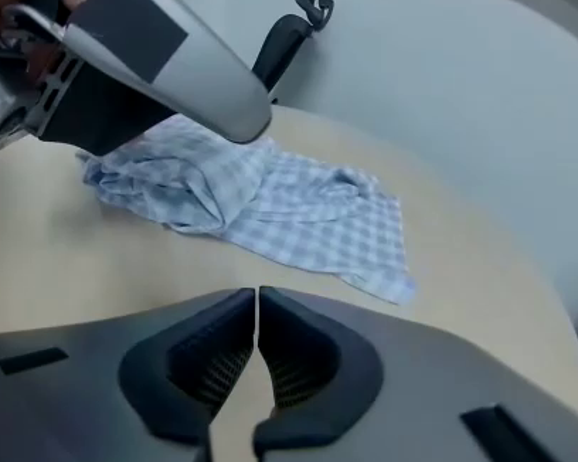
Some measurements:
[INFO] the surface at (444,74) distance to camera: 0.53 metres
[INFO] farther from lens, the surface at (109,180) or the surface at (196,40): The surface at (109,180)
[INFO] the surface at (228,24) camera depth: 0.86 metres
[INFO] the surface at (257,99) depth from viewpoint: 0.06 metres
[INFO] more distant of the surface at (417,98) / the surface at (186,88): The surface at (417,98)
